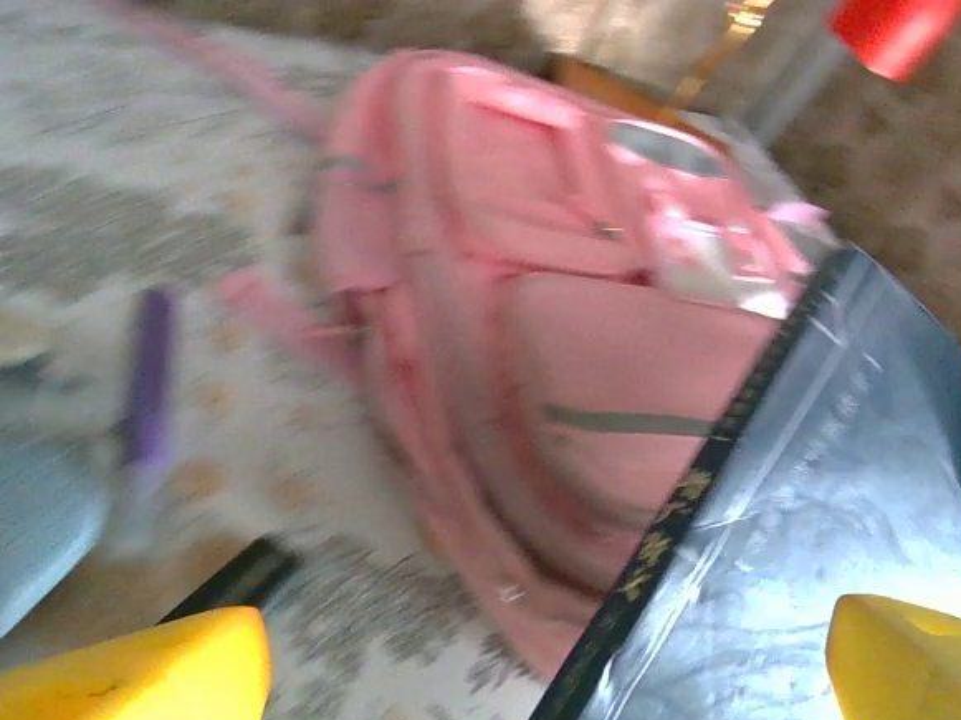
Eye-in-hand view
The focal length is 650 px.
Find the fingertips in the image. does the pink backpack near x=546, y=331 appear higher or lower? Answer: Higher.
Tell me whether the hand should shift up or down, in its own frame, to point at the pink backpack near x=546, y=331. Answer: Down.
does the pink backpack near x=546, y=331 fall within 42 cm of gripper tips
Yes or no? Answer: Yes.
